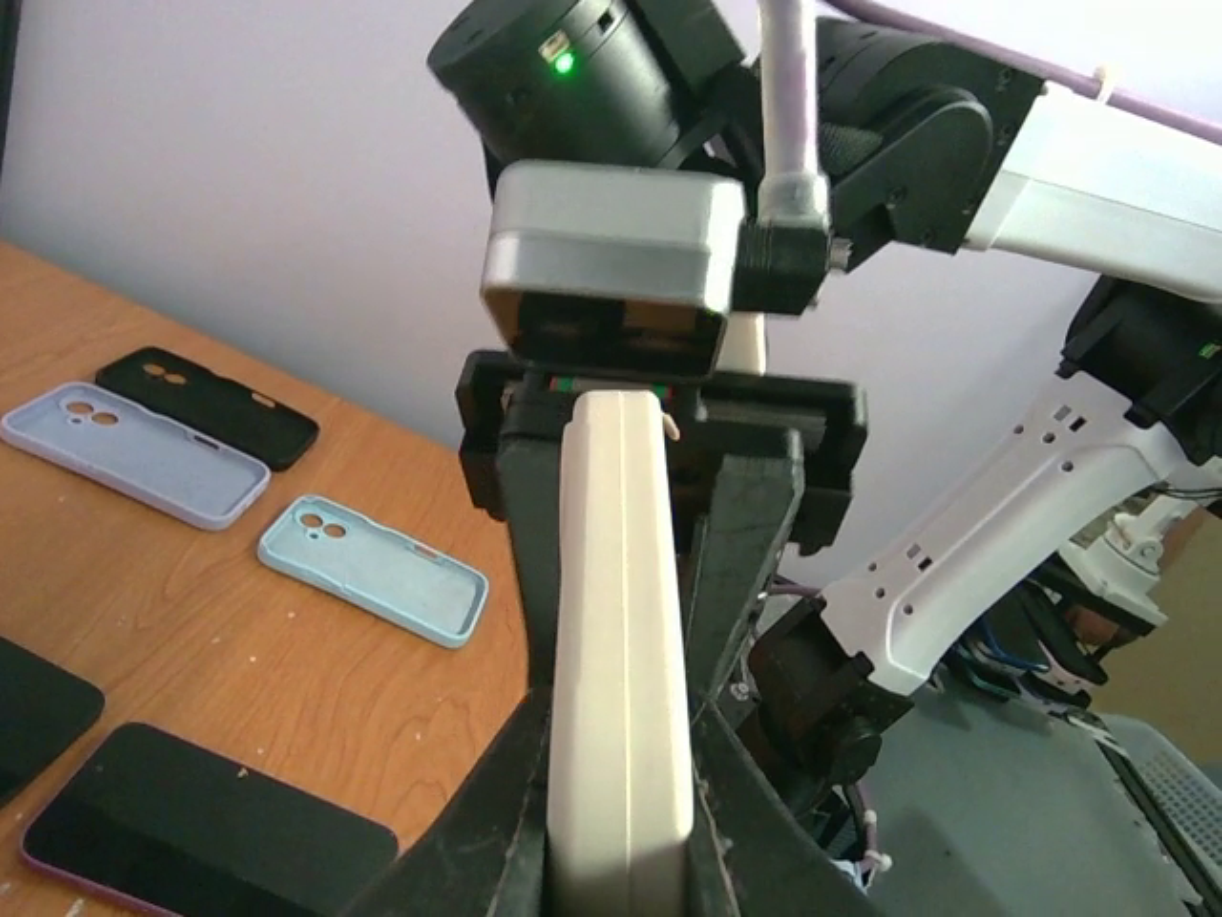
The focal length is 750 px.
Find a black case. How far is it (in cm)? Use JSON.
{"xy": [155, 377], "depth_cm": 57.4}
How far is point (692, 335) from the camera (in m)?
0.138
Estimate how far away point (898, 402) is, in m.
0.703
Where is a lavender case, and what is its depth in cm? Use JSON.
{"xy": [83, 428], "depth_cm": 49.8}
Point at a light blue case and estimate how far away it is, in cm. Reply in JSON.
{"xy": [325, 545], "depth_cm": 51.9}
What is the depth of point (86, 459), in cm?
47.6
